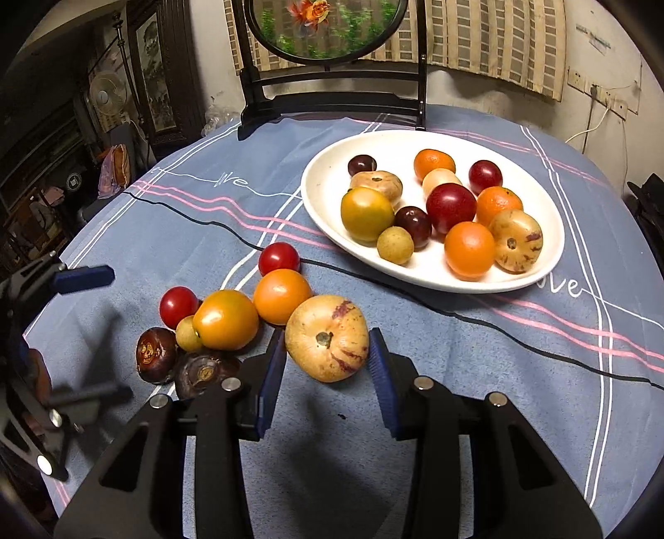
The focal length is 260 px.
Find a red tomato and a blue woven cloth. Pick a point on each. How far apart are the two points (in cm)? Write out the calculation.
Red tomato: at (280, 255), depth ≈ 17.6 cm
Blue woven cloth: at (328, 463), depth ≈ 10.4 cm
Difference in the image plane ≈ 11.5 cm
Depth difference = 17.6 − 10.4 = 7.2 cm
Straight-line distance = √(difference in the image plane² + depth difference²) = √(11.5² + 7.2²) = 13.6 cm
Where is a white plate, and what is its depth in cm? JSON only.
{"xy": [326, 180], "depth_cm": 24.4}
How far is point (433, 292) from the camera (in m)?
0.168
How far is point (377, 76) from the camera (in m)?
0.340
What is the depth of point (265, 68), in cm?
87.3
